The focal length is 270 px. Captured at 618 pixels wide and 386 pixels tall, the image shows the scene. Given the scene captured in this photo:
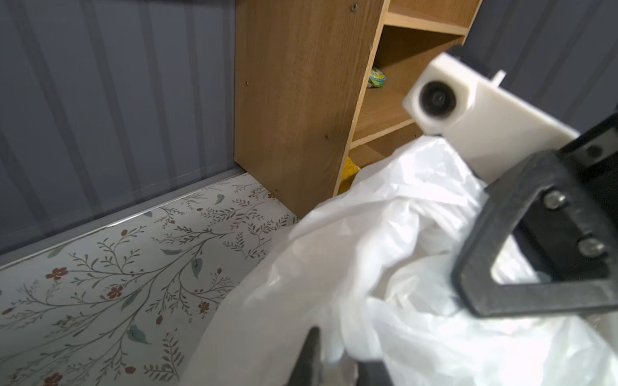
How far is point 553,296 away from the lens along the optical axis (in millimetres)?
89

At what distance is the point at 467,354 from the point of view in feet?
0.26

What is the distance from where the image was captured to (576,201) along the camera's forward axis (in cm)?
10.2

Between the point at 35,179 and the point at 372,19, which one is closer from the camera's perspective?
the point at 372,19

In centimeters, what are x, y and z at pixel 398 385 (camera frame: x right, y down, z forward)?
(2.6, 5.2, 7.8)

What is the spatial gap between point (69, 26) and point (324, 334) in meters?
0.42

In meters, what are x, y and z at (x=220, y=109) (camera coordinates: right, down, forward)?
(-0.158, -0.144, 0.514)

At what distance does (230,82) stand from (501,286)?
507 millimetres

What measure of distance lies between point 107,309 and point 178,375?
118 mm

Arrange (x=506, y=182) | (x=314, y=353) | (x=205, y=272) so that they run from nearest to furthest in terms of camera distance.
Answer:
(x=314, y=353) < (x=506, y=182) < (x=205, y=272)

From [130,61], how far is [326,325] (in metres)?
0.43

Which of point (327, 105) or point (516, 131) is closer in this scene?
point (516, 131)

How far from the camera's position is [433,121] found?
0.496 ft

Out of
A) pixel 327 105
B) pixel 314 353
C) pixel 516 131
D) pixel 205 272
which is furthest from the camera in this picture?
pixel 205 272

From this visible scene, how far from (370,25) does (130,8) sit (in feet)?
0.97

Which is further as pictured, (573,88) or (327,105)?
(573,88)

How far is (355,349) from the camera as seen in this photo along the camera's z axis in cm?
7.7

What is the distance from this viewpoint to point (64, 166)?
40.0cm

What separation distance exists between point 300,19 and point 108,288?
399 millimetres

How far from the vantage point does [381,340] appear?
0.266 ft

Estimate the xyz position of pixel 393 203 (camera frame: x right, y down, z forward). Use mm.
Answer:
(33, 4, 102)

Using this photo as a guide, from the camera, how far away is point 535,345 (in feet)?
0.29

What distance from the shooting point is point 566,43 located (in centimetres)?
41.2
